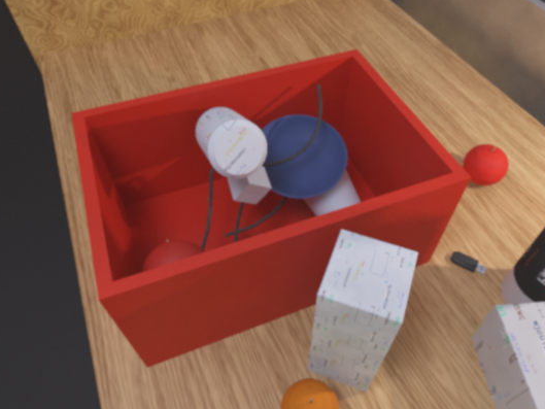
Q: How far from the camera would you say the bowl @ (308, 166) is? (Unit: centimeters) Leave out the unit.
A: 58.6
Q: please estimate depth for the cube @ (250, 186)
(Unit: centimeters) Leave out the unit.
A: 52.0
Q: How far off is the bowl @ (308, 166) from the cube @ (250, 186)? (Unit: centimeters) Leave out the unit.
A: 10.4
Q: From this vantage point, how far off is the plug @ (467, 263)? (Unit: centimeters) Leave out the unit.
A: 57.3
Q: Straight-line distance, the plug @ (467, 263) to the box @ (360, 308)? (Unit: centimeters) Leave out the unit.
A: 29.7
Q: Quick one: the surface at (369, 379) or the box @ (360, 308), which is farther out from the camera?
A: surface at (369, 379)
